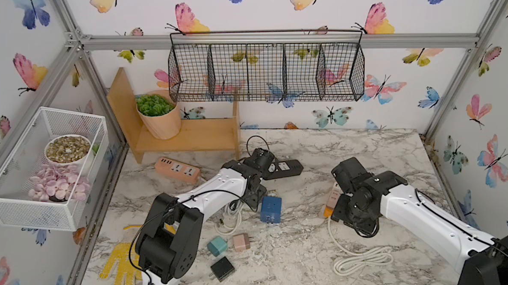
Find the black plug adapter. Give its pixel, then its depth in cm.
(221, 268), 88.6 cm
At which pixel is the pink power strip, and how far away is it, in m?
(181, 170), 1.089 m
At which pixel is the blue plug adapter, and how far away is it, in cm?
(271, 209), 97.0 cm
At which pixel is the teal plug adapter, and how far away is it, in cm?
(217, 245), 92.7 cm
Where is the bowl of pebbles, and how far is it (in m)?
(69, 149), 0.723 m
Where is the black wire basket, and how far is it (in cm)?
(312, 64), 98.7 cm
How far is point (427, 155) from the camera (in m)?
1.167
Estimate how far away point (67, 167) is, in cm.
67.1
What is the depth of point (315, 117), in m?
1.242
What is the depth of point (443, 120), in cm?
117.2
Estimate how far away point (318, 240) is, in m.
0.962
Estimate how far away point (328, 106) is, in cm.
120.7
